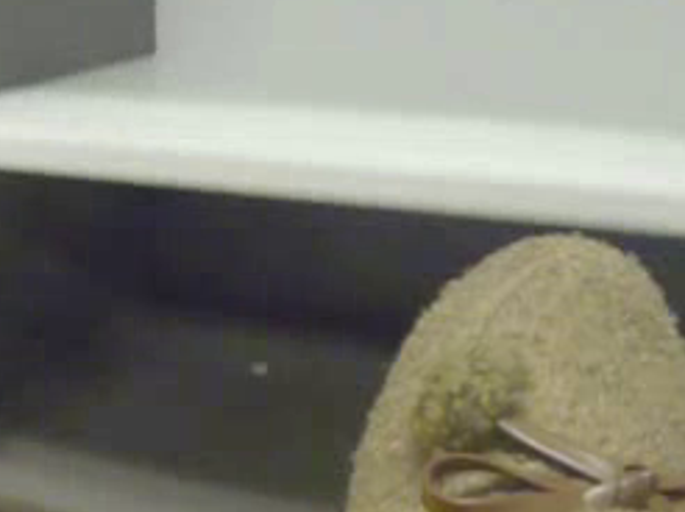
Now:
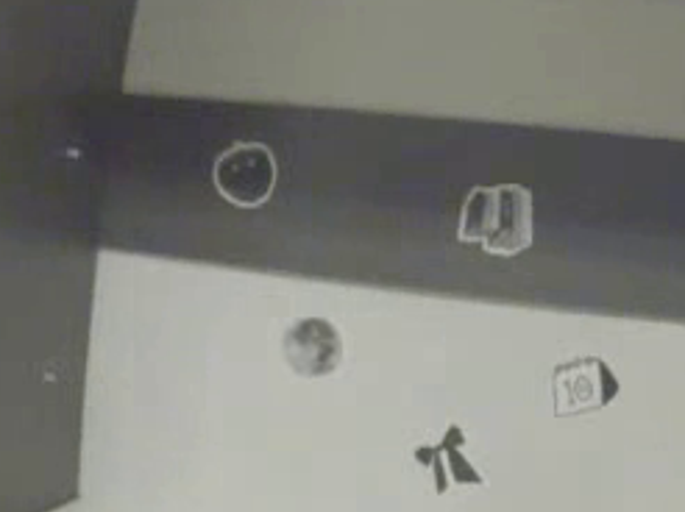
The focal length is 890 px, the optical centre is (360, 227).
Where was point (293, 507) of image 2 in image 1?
[373, 21]
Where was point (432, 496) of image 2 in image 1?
out of view
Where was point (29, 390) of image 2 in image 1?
out of view
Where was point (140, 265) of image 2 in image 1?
out of view
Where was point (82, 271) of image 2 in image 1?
out of view
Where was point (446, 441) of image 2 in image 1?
out of view
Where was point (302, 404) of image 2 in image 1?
out of view
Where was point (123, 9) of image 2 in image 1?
out of view
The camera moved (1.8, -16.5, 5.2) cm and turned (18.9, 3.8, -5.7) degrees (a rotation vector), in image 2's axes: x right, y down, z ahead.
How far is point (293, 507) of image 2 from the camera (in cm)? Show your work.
Match in image 1: (373, 21)
Lens distortion: too large to triangulate
Depth by eye ≈ 54.6 cm
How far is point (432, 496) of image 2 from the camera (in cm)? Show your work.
Match in image 1: out of view, so can't triangulate
Depth by eye ≈ 52.6 cm
